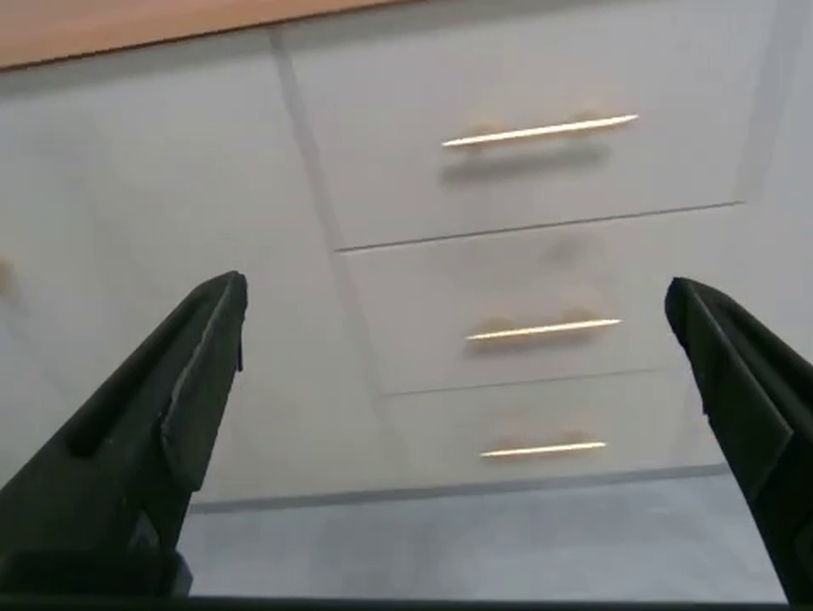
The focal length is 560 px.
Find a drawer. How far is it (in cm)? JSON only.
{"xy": [427, 74], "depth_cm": 44.8}
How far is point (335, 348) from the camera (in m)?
0.640
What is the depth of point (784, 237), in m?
0.549
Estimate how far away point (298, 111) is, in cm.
46.8
